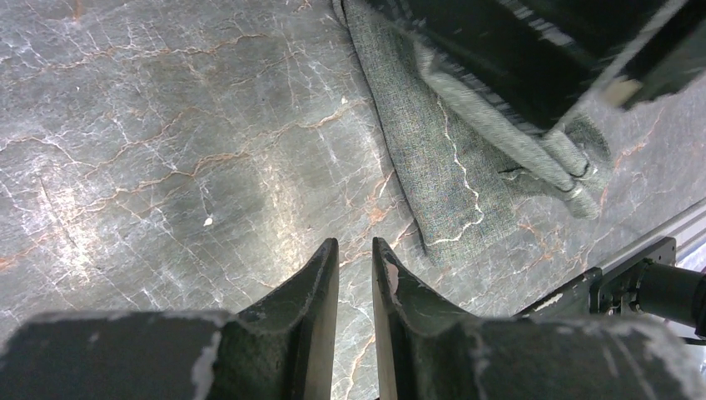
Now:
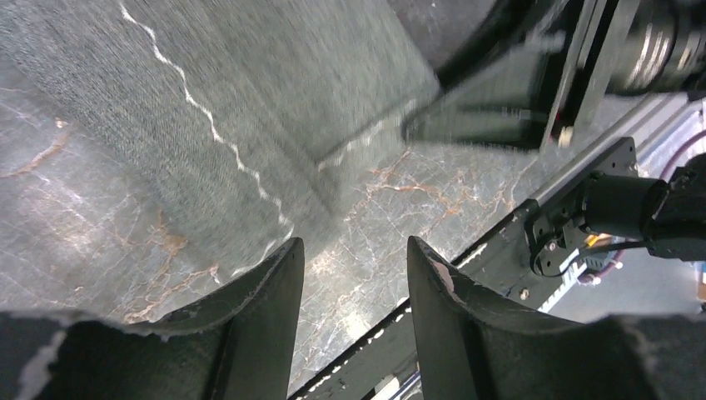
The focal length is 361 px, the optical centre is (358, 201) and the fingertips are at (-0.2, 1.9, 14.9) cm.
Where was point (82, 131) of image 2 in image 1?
[354, 109]
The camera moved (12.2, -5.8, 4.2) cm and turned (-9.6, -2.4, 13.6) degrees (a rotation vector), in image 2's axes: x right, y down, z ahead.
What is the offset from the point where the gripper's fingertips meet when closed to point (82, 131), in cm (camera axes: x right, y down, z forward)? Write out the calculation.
Match in image 1: (354, 109)
Lens distortion: small
Without the rotation = (354, 109) rotated by (9.6, 2.4, -13.6) degrees = (339, 44)
Shift in x = 339 - 82 = 257 px
Pixels from centre = 339 - 358 = -19 px
Depth = (focal length × move right - pixels from centre × move ahead) / shift = (361 × 12.2 - (-19) × 4.2) / 257 = (4404.2 - (-79.8)) / 257 = 4484 / 257 = 17.4 cm
Right of the camera ≈ -13.5 cm
Down from the camera ≈ -3.4 cm
Offset = (right, down, depth) - fingertips = (-13.5, -3.4, 17.4) - (-0.2, 1.9, 14.9) = (-13.3, -5.3, 2.5) cm
Would closing now pinch that exact spot? no
